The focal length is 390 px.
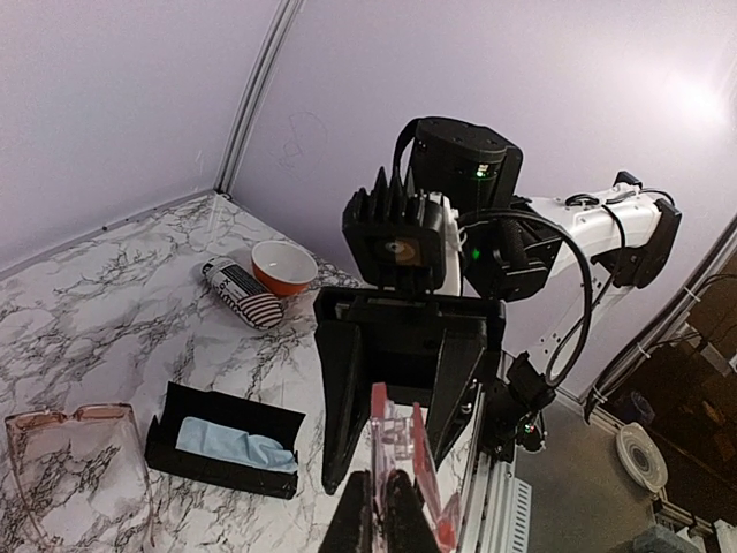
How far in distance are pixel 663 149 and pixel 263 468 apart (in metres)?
0.821

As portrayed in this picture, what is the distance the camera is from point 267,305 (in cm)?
56.4

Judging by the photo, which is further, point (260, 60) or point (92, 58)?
point (260, 60)

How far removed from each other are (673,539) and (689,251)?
21.97 inches

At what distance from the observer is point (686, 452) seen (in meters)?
1.910

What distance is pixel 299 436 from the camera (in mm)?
455

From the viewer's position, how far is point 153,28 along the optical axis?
17.44 inches

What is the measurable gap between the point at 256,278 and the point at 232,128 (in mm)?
417

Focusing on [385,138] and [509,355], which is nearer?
[385,138]

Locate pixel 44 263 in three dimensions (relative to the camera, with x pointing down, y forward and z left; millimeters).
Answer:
(-32, 445, 505)

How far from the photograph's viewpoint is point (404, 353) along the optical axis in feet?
0.644

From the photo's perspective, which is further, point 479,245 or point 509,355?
point 509,355

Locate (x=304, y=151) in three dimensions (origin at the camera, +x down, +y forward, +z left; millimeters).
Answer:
(-289, 805, 155)

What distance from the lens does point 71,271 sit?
46.4 centimetres

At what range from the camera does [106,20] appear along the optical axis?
0.360 meters

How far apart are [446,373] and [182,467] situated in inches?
12.47

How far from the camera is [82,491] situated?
270 mm
